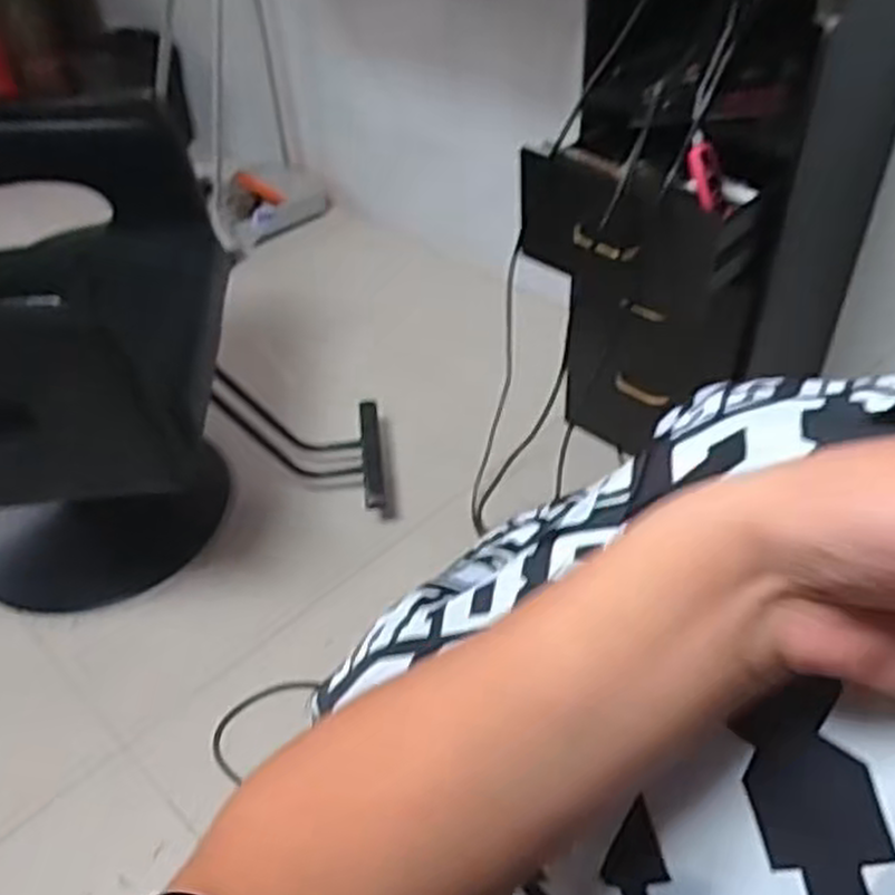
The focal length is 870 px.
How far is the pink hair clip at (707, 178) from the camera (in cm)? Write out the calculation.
Edge pixels: (695, 140), (711, 211)
Real span ≈ 9.9 cm
Span in the image = √((711 - 695)² + (211 - 140)²) = 73 px
Depth = focal length × real span / span in the image = 870 × 9.9 / 73 = 118.0 cm
